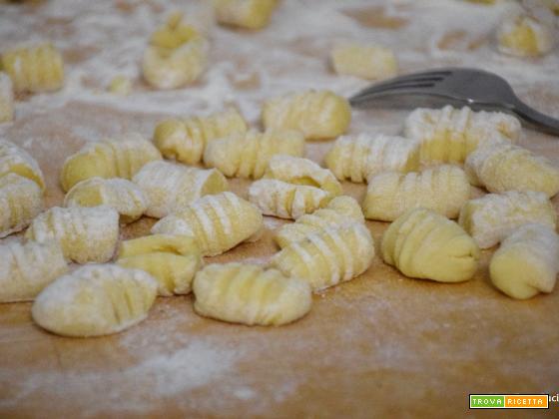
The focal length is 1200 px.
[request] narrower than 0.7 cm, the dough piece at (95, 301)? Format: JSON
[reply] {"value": false}
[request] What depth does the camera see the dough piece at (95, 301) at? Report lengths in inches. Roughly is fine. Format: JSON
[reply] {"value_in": 11}
